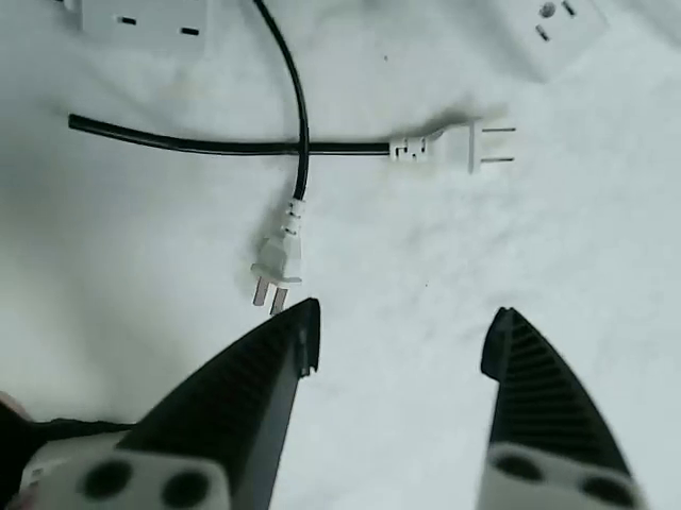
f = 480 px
Input: The small plug seen at (280, 255) is how far from the camera? (in inches) Digits only.
Output: 8.9
Input: The surface at (510, 184) is how far from the camera? (in inches) Digits only.
Output: 8.7
Input: The surface at (65, 410) is how far from the camera? (in inches) Digits only.
Output: 9.8
Input: The surface at (342, 491) is how far from the camera? (in inches) Digits only.
Output: 10.9
Input: The surface at (578, 173) is how far from the camera? (in inches) Digits only.
Output: 8.7
Input: The surface at (613, 454) is how far from the camera? (in inches) Digits only.
Output: 3.2
Input: I need to know if the surface at (581, 431) is closer than 2 inches to the camera. Reply YES or NO.
Output: NO
